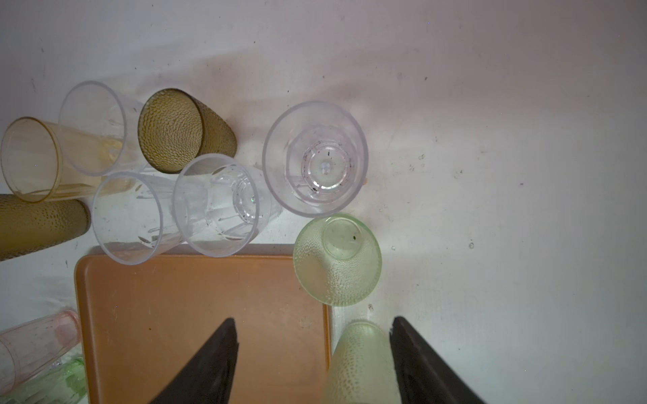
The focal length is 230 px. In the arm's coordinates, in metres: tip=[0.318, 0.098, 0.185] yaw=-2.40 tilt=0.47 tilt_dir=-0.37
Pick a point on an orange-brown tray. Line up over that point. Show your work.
Orange-brown tray: pixel (153, 307)
Spot straight below the gripper: (341, 241)
Gap right in the image ≈ -0.263 m
Gap up in the image ≈ -0.099 m
Image right, in the arm's axes = (cos(yaw), sin(yaw)) = (cos(-2.40), sin(-2.40)) = (-0.737, -0.675)
Image up, in the arm's axes = (-sin(yaw), cos(yaw)) = (0.675, -0.737)
Move = gap right × image right + gap up × image up = -0.263 × (-0.737, -0.675) + (-0.099) × (0.675, -0.737) = (0.127, 0.250) m
New position = tip + move = (0.318, 0.098) + (0.127, 0.250) = (0.445, 0.348) m
Distance to move = √(0.127² + 0.250²) = 0.280 m
Already lined up (within 0.02 m)? 0.280 ≥ 0.02, so no
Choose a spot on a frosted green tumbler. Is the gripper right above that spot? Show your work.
Frosted green tumbler: pixel (360, 380)
Spot straight below the gripper: (341, 241)
Gap right in the image ≈ 0.023 m
Gap up in the image ≈ -0.083 m
Image right, in the arm's axes = (cos(yaw), sin(yaw)) = (cos(-2.40), sin(-2.40)) = (-0.737, -0.675)
Image up, in the arm's axes = (-sin(yaw), cos(yaw)) = (0.675, -0.737)
Move = gap right × image right + gap up × image up = 0.023 × (-0.737, -0.675) + (-0.083) × (0.675, -0.737) = (-0.073, 0.046) m
New position = tip + move = (0.318, 0.098) + (-0.073, 0.046) = (0.245, 0.144) m
Distance to move = √((-0.073)² + 0.046²) = 0.086 m
Lined up (within 0.02 m)? 0.086 ≥ 0.02, so no
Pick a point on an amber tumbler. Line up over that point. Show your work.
Amber tumbler: pixel (183, 131)
Spot straight below the gripper: (341, 241)
Gap right in the image ≈ -0.138 m
Gap up in the image ≈ 0.106 m
Image right, in the arm's axes = (cos(yaw), sin(yaw)) = (cos(-2.40), sin(-2.40)) = (-0.737, -0.675)
Image up, in the arm's axes = (-sin(yaw), cos(yaw)) = (0.675, -0.737)
Move = gap right × image right + gap up × image up = -0.138 × (-0.737, -0.675) + 0.106 × (0.675, -0.737) = (0.173, 0.015) m
New position = tip + move = (0.318, 0.098) + (0.173, 0.015) = (0.491, 0.113) m
Distance to move = √(0.173² + 0.015²) = 0.174 m
Already lined up (within 0.02 m)? 0.174 ≥ 0.02, so no
